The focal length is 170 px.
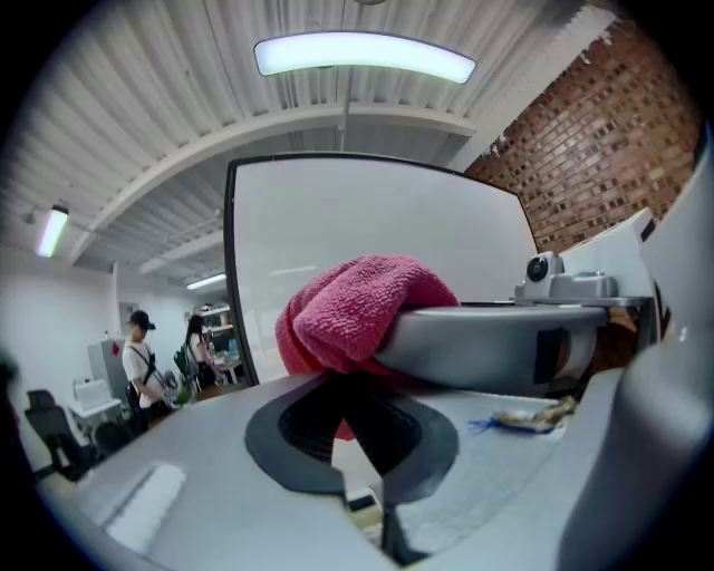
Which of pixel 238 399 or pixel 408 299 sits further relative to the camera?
pixel 408 299

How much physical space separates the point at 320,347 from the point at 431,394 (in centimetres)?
6.0

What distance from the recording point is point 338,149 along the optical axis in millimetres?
1367

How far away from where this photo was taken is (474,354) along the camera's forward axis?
61 mm

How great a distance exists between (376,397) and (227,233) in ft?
1.160

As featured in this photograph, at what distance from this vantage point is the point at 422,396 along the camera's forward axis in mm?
66

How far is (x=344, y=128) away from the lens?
3.769 ft

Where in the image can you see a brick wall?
[602, 146]

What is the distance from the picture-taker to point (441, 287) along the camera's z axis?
0.310ft

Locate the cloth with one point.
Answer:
(358, 308)

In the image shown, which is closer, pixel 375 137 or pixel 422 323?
pixel 422 323

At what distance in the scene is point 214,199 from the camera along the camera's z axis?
1.412 metres

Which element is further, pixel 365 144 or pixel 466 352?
pixel 365 144

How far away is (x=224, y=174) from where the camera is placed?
1.199 meters

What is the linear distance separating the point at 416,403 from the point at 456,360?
0.026 metres

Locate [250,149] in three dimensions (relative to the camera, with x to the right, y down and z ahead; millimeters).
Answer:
(-969, -1185, 1081)

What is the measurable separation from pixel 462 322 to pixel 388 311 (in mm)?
34

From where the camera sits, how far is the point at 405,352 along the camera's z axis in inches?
3.17

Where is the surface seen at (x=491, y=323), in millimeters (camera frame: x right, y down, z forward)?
(52, 16, 56)
